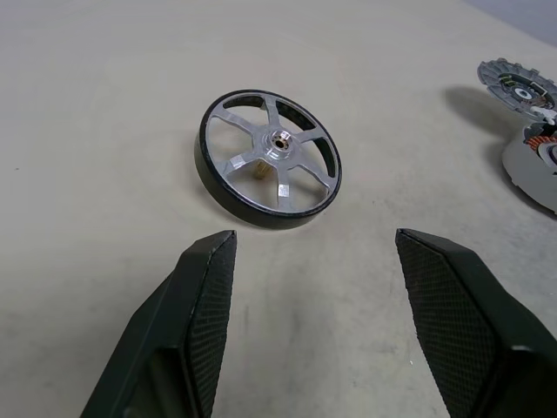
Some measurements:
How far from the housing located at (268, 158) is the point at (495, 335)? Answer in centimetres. 12.6 cm.
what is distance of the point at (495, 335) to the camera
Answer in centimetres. 5.8 cm.
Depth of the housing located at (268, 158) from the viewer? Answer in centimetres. 16.8 cm.
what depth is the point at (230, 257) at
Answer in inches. 3.7 in.
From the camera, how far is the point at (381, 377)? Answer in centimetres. 13.6 cm.
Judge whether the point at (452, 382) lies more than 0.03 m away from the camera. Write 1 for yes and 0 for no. 1
